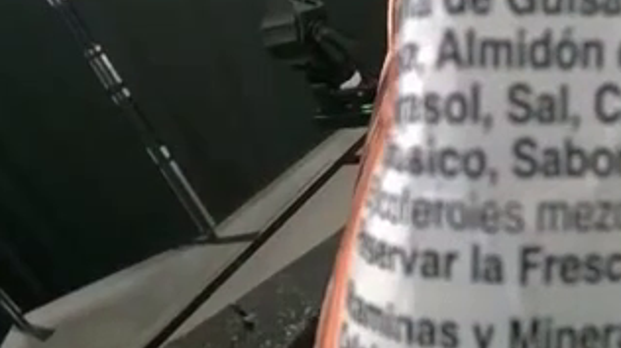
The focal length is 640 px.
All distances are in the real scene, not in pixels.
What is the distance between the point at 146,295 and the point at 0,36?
1.018 meters

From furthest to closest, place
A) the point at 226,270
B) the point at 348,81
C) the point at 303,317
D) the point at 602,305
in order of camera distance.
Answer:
the point at 226,270 > the point at 348,81 > the point at 303,317 > the point at 602,305

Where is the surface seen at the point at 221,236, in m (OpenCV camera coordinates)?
(-0.336, 0.245, 2.635)

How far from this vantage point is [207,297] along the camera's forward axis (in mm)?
2280

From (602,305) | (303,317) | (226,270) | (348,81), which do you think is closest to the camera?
(602,305)

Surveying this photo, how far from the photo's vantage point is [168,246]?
267.6cm

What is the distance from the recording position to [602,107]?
0.155 ft

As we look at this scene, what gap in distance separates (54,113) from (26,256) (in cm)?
51.9

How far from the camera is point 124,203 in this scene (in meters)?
2.575

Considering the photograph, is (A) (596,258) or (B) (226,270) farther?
(B) (226,270)

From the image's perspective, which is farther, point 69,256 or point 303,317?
point 69,256

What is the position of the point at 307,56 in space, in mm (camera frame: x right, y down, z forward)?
(-1, -145, 790)

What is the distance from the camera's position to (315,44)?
773mm

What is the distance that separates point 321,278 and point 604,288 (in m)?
0.042

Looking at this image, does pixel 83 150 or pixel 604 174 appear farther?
pixel 83 150

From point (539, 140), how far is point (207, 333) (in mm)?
41

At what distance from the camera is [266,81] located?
2.831 meters

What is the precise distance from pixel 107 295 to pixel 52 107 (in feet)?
2.440

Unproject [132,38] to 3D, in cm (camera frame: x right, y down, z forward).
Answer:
(-64.6, -50.9, 250.2)

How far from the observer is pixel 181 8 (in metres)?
2.595

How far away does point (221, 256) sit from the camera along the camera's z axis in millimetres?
2482

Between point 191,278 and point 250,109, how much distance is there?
0.755 m

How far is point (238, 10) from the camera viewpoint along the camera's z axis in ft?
9.013
